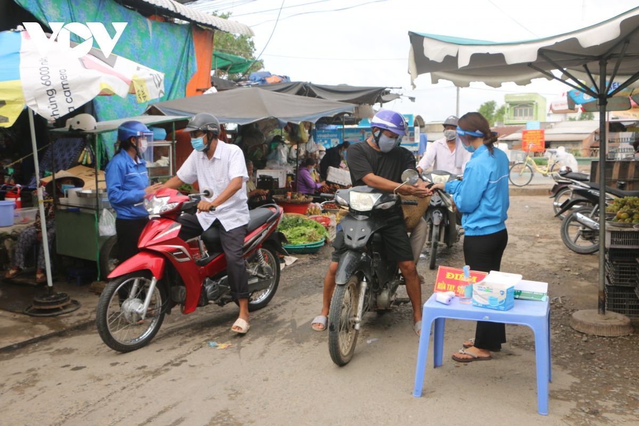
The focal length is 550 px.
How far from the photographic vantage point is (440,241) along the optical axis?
310 inches

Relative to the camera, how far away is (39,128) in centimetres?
860

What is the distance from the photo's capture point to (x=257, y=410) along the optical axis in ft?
11.6

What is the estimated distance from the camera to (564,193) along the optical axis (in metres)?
11.5

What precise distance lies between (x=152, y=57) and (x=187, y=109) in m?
2.65

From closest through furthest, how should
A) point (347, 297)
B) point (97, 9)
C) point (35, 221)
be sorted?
1. point (347, 297)
2. point (35, 221)
3. point (97, 9)

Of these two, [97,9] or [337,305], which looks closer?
[337,305]

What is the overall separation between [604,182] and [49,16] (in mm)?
7500

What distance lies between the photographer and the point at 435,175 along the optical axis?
4367 mm

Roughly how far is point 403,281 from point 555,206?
7418 mm

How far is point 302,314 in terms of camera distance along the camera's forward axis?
564 cm

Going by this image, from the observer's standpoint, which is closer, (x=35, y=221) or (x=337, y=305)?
(x=337, y=305)

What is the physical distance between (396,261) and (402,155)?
94 cm

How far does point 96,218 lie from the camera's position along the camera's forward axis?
6230mm

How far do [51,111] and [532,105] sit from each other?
270ft

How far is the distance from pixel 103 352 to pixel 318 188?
8154 millimetres

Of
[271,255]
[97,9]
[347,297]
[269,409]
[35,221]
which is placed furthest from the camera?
[97,9]

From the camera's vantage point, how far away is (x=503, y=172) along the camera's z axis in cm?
411

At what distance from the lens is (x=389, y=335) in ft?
16.1

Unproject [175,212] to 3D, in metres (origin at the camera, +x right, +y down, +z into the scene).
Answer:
(-1.27, 0.00, 4.82)

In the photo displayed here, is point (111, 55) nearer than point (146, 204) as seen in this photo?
No

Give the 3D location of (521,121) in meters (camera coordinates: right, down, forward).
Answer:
(29.07, -13.17, 78.81)

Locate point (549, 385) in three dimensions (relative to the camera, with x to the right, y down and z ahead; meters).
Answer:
(1.60, 1.20, 3.81)
